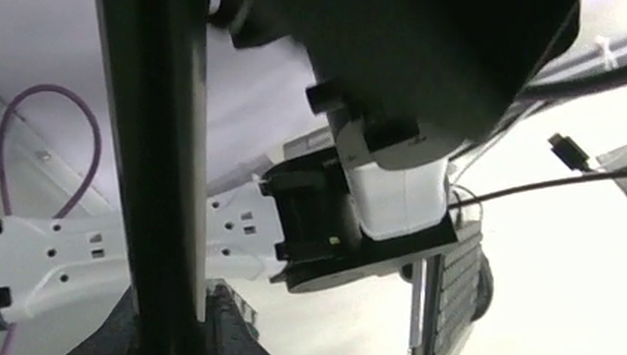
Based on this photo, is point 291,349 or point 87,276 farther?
point 291,349

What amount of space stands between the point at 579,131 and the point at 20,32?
1.773ft

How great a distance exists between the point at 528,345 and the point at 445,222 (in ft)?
3.312

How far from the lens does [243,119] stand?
70.1cm

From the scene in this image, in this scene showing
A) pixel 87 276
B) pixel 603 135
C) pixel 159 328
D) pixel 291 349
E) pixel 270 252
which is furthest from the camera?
pixel 291 349

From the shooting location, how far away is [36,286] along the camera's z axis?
38.7 centimetres

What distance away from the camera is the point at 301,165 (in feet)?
1.575

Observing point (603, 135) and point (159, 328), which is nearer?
point (159, 328)

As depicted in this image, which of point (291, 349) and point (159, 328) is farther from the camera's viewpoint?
point (291, 349)

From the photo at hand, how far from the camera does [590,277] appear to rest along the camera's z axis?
114.3 centimetres

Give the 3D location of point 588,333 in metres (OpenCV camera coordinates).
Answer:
(0.512, 0.296, 1.287)

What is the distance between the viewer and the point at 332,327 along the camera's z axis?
1.269 m

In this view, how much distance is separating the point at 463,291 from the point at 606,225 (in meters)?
0.401

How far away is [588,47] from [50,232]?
491mm

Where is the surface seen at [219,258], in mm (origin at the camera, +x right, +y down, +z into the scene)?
(-64, 55, 431)

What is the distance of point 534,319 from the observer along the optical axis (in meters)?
1.255

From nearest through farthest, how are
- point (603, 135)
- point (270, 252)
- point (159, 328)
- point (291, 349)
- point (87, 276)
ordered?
point (159, 328)
point (87, 276)
point (270, 252)
point (603, 135)
point (291, 349)

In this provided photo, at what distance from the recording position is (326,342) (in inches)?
51.29

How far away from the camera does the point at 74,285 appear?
1.305 feet

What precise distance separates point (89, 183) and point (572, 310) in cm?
90.3

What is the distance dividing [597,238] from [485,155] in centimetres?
46.6

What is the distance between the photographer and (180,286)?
9.7 centimetres

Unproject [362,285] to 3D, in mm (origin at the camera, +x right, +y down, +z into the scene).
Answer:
(84, 195, 1177)
